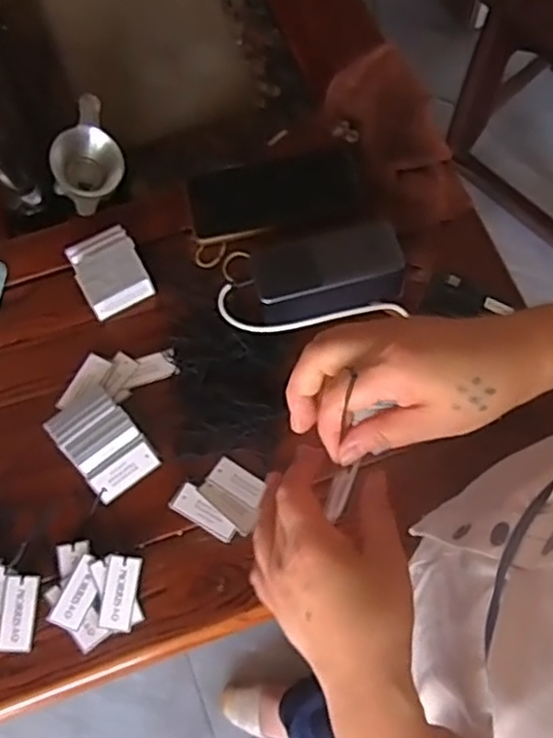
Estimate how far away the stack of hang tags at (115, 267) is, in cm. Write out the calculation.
Edge pixels: (92, 236), (127, 310)
Actual size ≈ 7.6 cm
Size in pixels = √((127 − 92)² + (310 − 236)²) = 82 px
Focal length ≈ 680 px
Distance = focal length × actual size / size in pixels = 680 × 7.6 / 82 = 63.0 cm
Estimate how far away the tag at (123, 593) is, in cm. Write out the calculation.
Edge pixels: (123, 555), (119, 632)
Actual size ≈ 6.2 cm
Size in pixels = √((123 − 119)² + (632 − 555)²) = 77 px
Distance = focal length × actual size / size in pixels = 680 × 6.2 / 77 = 54.8 cm
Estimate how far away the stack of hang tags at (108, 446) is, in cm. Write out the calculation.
Edge pixels: (68, 403), (131, 487)
Actual size ≈ 9.0 cm
Size in pixels = √((131 − 68)² + (487 − 403)²) = 105 px
Distance = focal length × actual size / size in pixels = 680 × 9.0 / 105 = 58.3 cm
